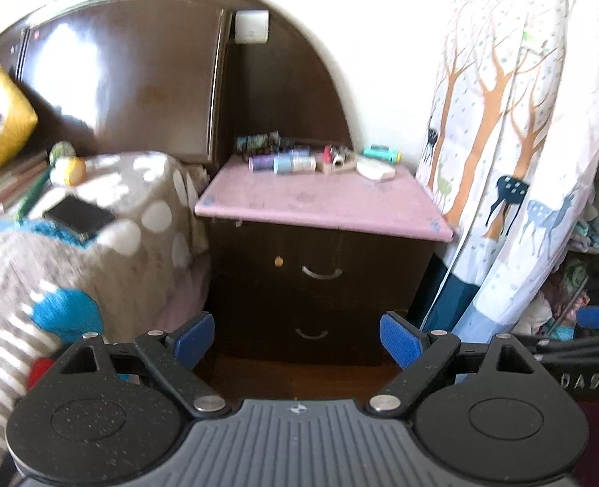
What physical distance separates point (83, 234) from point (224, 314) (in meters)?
0.386

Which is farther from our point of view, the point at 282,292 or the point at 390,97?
the point at 390,97

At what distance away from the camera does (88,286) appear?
31.4cm

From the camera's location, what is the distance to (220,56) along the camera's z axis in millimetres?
561

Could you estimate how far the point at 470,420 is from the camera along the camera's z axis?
48 millimetres

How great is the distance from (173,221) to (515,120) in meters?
0.645

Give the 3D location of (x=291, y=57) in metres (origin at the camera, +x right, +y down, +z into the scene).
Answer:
(-0.021, -0.477, 0.661)

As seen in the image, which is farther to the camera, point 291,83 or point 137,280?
point 291,83

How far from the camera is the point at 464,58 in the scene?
43.1cm

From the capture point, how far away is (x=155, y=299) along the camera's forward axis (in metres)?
0.452

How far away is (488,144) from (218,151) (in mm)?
565

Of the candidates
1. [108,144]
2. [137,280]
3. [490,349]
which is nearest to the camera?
[490,349]

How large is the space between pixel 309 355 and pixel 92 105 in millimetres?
891

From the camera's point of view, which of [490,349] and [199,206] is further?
[199,206]

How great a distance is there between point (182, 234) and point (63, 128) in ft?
1.754

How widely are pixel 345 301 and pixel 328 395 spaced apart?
298mm

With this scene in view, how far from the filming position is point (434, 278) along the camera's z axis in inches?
24.20

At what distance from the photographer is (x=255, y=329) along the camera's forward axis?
0.698 meters

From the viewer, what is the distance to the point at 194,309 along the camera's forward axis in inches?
23.09

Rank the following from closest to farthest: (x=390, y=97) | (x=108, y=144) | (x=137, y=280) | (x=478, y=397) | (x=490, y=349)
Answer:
(x=478, y=397)
(x=490, y=349)
(x=137, y=280)
(x=108, y=144)
(x=390, y=97)

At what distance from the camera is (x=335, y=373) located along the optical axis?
0.779m

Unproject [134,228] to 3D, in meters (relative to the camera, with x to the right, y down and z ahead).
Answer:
(-0.264, -0.024, 0.425)

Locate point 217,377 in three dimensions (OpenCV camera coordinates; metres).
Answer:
(-0.221, 0.362, 0.732)
